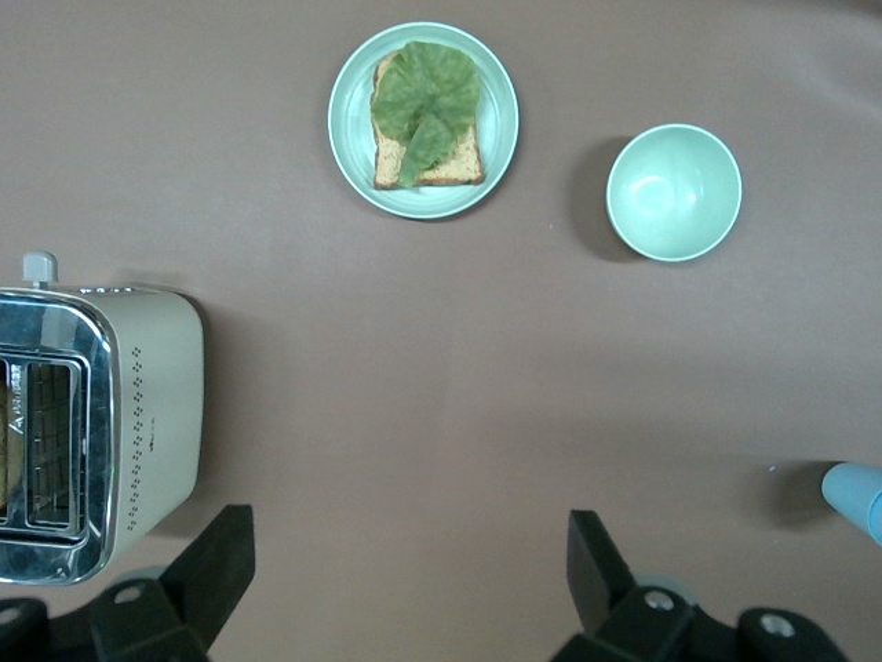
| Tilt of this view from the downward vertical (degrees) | 5 deg |
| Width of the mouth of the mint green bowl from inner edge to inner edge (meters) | 0.124 m |
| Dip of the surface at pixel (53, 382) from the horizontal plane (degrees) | 62 deg |
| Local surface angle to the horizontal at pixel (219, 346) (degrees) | 0 deg |
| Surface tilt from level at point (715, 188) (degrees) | 56 deg |
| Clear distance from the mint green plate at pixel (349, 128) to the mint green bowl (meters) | 0.102 m |
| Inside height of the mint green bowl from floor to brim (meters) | 0.040 m |
